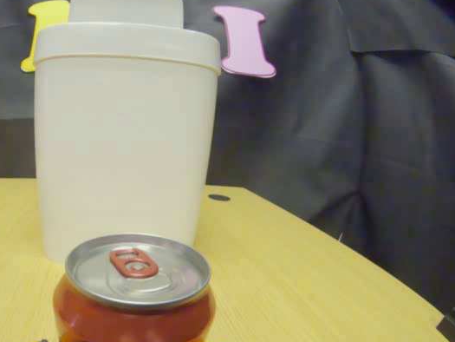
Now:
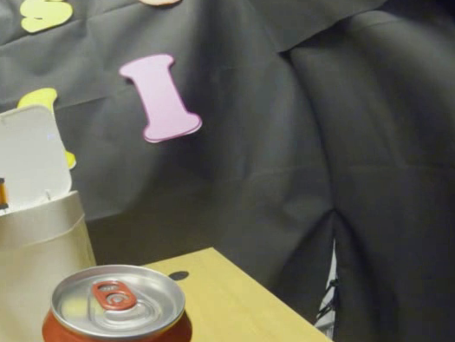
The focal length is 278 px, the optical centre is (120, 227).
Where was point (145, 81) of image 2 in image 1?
[234, 24]
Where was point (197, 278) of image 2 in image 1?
[235, 205]
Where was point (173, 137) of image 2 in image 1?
[247, 75]
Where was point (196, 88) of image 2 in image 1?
[275, 47]
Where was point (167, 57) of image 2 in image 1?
[260, 15]
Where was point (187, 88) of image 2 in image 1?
[268, 44]
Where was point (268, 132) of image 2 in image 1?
[323, 105]
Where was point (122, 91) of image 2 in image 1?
[210, 24]
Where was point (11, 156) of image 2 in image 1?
[124, 21]
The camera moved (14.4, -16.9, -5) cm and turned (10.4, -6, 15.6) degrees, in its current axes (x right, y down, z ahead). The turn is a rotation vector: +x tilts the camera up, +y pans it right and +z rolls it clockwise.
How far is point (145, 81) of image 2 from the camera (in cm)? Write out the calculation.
Same point in image 1: (234, 24)
Lens distortion: too large to triangulate
Estimated depth ≈ 68.3 cm
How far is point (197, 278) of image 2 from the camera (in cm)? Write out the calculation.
Same point in image 1: (235, 205)
Lens distortion: too large to triangulate
Estimated depth ≈ 61.7 cm
